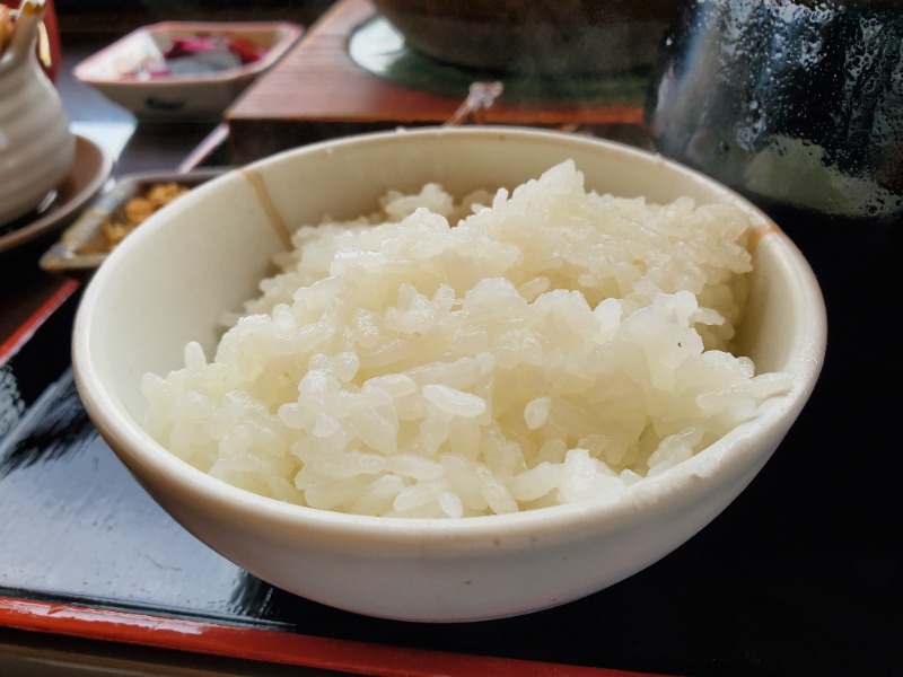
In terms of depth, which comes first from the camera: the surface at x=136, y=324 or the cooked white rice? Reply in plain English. The cooked white rice is nearer.
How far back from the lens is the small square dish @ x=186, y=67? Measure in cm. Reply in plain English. Approximately 43.4 cm.
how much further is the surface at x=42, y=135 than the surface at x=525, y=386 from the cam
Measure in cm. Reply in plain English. Looks like 12.9 cm.
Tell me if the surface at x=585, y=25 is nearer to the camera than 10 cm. No.
